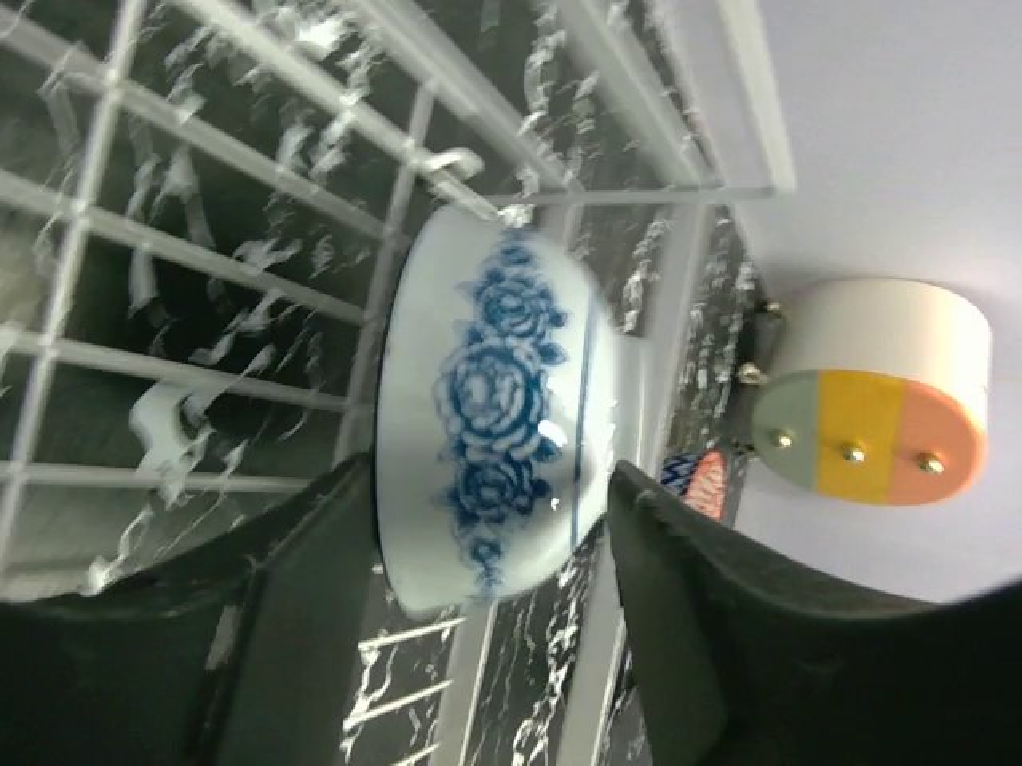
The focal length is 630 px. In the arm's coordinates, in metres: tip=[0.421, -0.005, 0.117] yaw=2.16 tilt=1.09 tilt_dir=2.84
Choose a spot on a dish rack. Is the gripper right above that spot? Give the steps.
Dish rack: at (289, 48)
Where the gripper would land: (491, 466)
Offset right in the image ≈ 0.035 m, after correcting for the viewing angle (in raw pixels, the point is left of the landing spot)
Offset up in the image ≈ 0.111 m
Image right, in the arm's axes = (cos(yaw), sin(yaw)) = (cos(2.16), sin(2.16)) = (-0.556, 0.831)
Image up, in the arm's axes = (-sin(yaw), cos(yaw)) = (-0.831, -0.556)
Move = offset right × image right + offset up × image up = 0.035 × (-0.556, 0.831) + 0.111 × (-0.831, -0.556) = (-0.112, -0.033) m
Goal = tip + move = (0.421, -0.005) + (-0.112, -0.033) = (0.309, -0.038) m
Length of the move = √((-0.112)² + (-0.033)²) = 0.117 m
Lined up (within 0.02 m)? 0.117 ≥ 0.02, so no
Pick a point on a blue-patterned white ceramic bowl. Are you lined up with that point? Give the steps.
Blue-patterned white ceramic bowl: at (505, 418)
Where the gripper would land: (491, 466)
Offset right in the image ≈ -0.013 m, after correcting for the viewing angle (in raw pixels, the point is right of the landing spot)
Offset up in the image ≈ 0.018 m
Image right, in the arm's axes = (cos(yaw), sin(yaw)) = (cos(2.16), sin(2.16)) = (-0.556, 0.831)
Image up, in the arm's axes = (-sin(yaw), cos(yaw)) = (-0.831, -0.556)
Move = offset right × image right + offset up × image up = -0.013 × (-0.556, 0.831) + 0.018 × (-0.831, -0.556) = (-0.008, -0.021) m
Goal = tip + move = (0.421, -0.005) + (-0.008, -0.021) = (0.413, -0.026) m
Length of the move = √((-0.008)² + (-0.021)²) = 0.022 m
Lined up (within 0.02 m)? 0.022 ≥ 0.02, so no
